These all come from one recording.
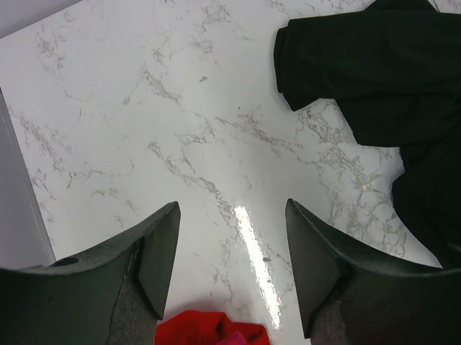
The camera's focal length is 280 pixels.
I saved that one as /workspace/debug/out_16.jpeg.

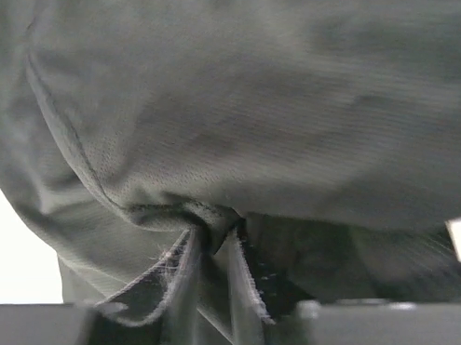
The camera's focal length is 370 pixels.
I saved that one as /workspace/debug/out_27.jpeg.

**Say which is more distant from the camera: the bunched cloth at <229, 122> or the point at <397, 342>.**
the bunched cloth at <229, 122>

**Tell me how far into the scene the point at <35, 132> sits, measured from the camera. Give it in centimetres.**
around 17.3 cm

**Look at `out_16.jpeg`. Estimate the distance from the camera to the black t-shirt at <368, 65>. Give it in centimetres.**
around 32.1 cm

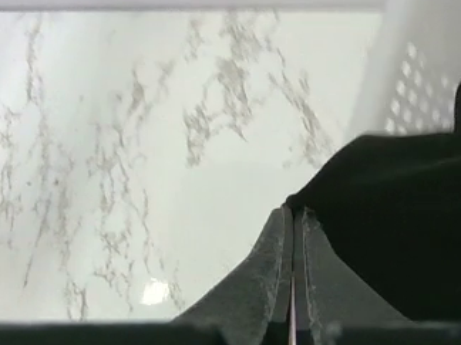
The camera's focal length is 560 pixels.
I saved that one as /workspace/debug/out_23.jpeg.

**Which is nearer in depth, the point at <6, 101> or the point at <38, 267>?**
the point at <38, 267>

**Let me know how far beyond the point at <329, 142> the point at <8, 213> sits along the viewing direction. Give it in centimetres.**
around 17.2 cm

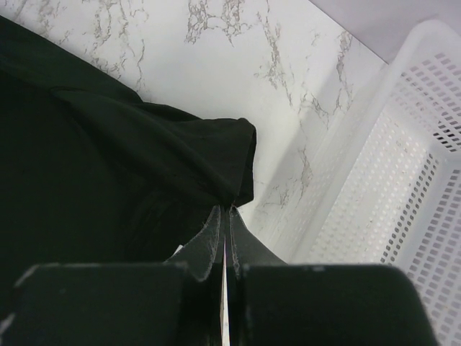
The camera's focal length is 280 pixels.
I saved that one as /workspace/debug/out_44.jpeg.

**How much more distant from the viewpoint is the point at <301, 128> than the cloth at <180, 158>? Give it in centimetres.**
around 8.0 cm

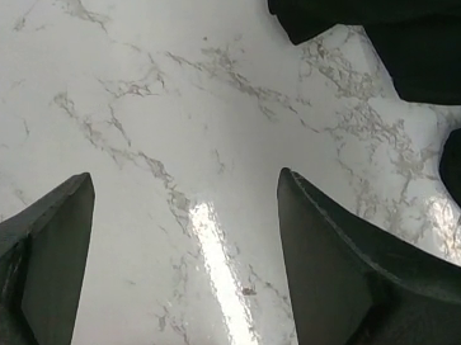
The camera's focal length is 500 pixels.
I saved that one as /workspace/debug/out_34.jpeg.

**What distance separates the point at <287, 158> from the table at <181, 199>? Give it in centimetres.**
around 8.8 cm

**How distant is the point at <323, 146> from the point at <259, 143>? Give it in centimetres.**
around 4.8 cm

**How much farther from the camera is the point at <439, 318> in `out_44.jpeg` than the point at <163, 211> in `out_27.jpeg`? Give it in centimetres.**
20.3 cm

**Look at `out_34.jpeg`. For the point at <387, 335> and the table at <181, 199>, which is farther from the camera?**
the table at <181, 199>

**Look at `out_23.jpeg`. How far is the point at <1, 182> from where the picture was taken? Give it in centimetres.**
around 58.3 cm

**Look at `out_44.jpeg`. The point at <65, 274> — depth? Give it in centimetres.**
around 3.4 cm

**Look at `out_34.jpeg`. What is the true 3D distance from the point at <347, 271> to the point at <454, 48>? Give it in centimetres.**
around 32.0 cm

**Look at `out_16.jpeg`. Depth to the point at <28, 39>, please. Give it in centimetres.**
around 40.7 cm

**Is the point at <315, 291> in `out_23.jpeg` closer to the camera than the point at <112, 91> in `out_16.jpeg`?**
yes

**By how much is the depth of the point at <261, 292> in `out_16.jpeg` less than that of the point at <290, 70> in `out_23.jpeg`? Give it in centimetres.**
5.9 cm

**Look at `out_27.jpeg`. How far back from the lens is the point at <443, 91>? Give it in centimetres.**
around 9.5 cm

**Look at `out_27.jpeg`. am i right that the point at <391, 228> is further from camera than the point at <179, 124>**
no

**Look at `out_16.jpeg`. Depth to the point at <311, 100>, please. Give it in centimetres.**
around 34.3 cm

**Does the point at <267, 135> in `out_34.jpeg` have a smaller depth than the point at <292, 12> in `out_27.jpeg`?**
no

